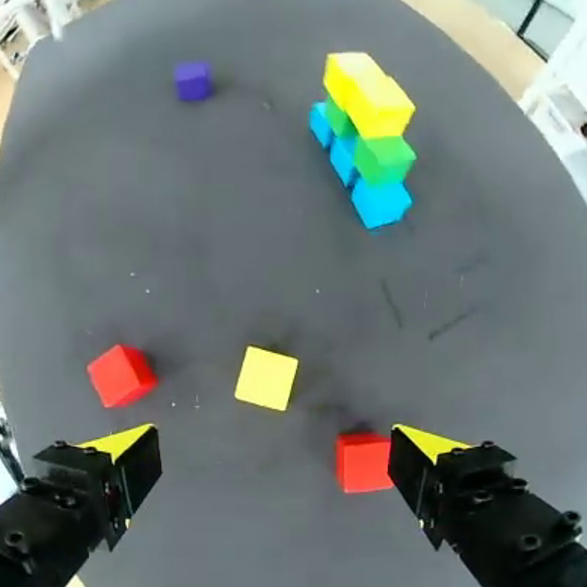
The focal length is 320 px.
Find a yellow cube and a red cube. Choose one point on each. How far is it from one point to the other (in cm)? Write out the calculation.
Yellow cube: pixel (267, 373), depth ≈ 17.8 cm
Red cube: pixel (119, 374), depth ≈ 17.6 cm
Offset across the image ≈ 9.2 cm
Depth offset = 17.8 − 17.6 = 0.2 cm
Total distance = √(offset across the image² + depth offset²) = √(9.2² + 0.2²) = 9.2 cm
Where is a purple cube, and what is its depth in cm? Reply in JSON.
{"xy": [193, 76], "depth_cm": 22.4}
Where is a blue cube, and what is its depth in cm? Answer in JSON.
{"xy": [382, 204], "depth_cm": 20.0}
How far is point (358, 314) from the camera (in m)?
0.216
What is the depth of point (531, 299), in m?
0.220
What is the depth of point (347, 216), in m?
0.230
